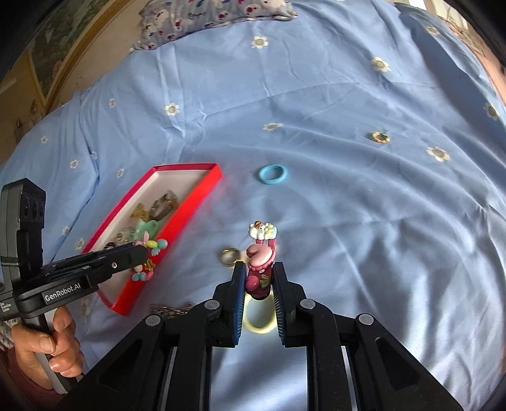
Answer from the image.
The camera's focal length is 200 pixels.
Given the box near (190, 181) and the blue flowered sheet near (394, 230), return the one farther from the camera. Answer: The box
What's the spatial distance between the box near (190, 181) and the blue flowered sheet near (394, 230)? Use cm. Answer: 34.0 cm
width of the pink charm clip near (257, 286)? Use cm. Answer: 1.5 cm
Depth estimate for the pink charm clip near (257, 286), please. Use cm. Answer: 10.9 cm
